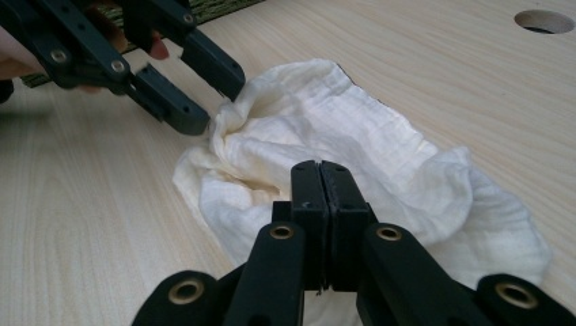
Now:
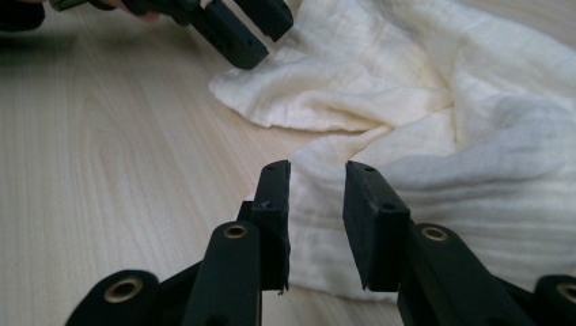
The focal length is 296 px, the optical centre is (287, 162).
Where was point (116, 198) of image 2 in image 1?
[66, 287]
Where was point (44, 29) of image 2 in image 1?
[13, 103]
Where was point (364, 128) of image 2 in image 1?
hidden
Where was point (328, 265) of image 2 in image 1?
out of view
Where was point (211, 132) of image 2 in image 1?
[166, 212]
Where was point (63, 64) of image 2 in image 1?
[29, 142]
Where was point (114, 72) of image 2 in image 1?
[78, 150]
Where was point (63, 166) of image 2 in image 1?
[15, 253]
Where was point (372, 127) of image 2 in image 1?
hidden
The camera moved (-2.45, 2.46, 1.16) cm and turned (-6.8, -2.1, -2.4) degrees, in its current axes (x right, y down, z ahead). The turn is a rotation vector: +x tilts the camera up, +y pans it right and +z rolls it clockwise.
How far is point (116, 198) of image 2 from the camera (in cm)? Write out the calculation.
In image 1: (66, 287)
Lens distortion: small
With the camera's turn undone = (66, 287) rotated by (6.8, 2.1, 2.4) degrees = (87, 236)
Disparity in y = 236 - 198 = 38 px
Pixels from centre = 236 - 162 = 74 px
Depth = (focal length · move down - pixels from centre · move ahead) / disparity = (296 · 2.46 - 74 · 1.16) / 38 = (728.16 - 85.84) / 38 = 642.32 / 38 = 16.9 cm
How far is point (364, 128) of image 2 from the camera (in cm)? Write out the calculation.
In image 1: hidden, so can't triangulate
Depth ≈ 17.0 cm
